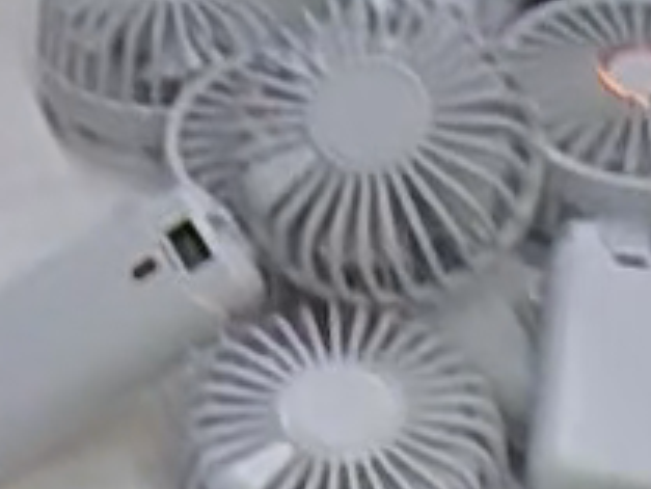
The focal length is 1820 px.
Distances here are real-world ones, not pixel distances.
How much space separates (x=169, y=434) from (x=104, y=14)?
168 millimetres

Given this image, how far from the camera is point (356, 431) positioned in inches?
18.15

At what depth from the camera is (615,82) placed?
535mm

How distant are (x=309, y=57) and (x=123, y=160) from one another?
0.13 m

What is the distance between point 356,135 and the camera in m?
0.49

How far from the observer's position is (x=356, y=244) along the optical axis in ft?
1.62

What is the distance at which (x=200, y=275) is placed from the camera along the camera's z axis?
49.5 cm

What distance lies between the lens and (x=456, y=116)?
0.49 meters

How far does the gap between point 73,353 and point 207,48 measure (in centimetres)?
13.7

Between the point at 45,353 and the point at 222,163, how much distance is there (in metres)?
0.07

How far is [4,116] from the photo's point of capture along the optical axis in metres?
0.63

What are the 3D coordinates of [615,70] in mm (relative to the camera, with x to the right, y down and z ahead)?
(86, -52, 537)

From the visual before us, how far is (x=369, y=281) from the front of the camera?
0.50 m

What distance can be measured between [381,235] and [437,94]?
0.04 metres

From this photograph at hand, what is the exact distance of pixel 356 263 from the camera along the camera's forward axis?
49.5cm

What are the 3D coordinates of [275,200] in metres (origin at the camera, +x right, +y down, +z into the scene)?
(-0.014, -0.012, 0.497)

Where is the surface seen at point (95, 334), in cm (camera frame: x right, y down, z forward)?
(-6.4, 2.5, 50.4)

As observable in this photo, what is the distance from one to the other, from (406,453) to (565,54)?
151mm
